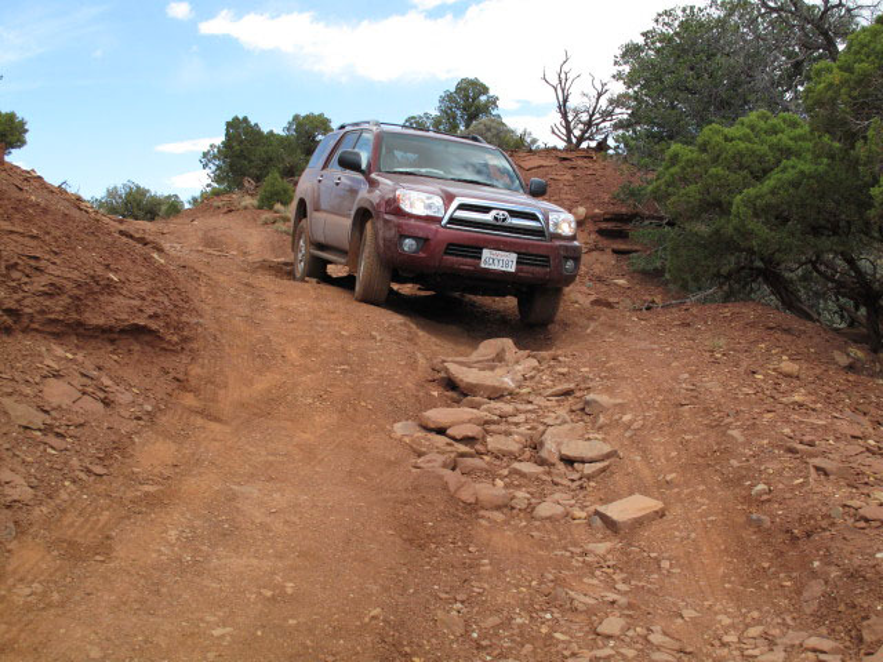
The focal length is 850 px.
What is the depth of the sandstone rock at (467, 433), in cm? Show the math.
Opposite edges: (445, 433), (484, 431)
Actual size ~ 25.9 cm
Apparent size = sqrt((484 - 445)**2 + (433 - 431)**2) = 39 px
Distance = focal length * actual size / apparent size = 850 * 25.9 / 39 = 564.5 cm
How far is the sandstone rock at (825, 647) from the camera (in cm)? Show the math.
Opposite edges: (803, 641), (843, 650)
Actual size ~ 16.2 cm
Apparent size = sqrt((843 - 803)**2 + (650 - 641)**2) = 41 px
Distance = focal length * actual size / apparent size = 850 * 16.2 / 41 = 335.9 cm
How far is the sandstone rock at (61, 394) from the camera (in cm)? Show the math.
Opposite edges: (41, 394), (81, 394)
Actual size ~ 21.4 cm
Apparent size = 81 - 41 = 40 px
Distance = focal length * actual size / apparent size = 850 * 21.4 / 40 = 454.8 cm
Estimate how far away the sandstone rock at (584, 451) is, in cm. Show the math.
Opposite edges: (559, 451), (616, 451)
Actual size ~ 36.9 cm
Apparent size = 616 - 559 = 57 px
Distance = focal length * actual size / apparent size = 850 * 36.9 / 57 = 550.3 cm
